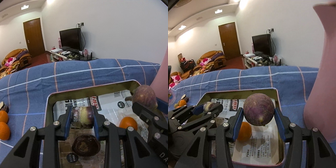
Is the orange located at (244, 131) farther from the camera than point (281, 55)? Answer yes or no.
No.

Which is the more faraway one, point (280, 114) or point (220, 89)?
Point (220, 89).

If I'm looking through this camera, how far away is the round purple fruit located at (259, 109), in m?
About 0.093 meters.

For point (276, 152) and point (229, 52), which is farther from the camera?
Point (229, 52).

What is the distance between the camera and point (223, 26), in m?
About 3.194 meters.

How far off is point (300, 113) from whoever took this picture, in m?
About 0.149 meters.

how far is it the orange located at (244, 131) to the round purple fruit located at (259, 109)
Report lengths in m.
About 0.056 meters.

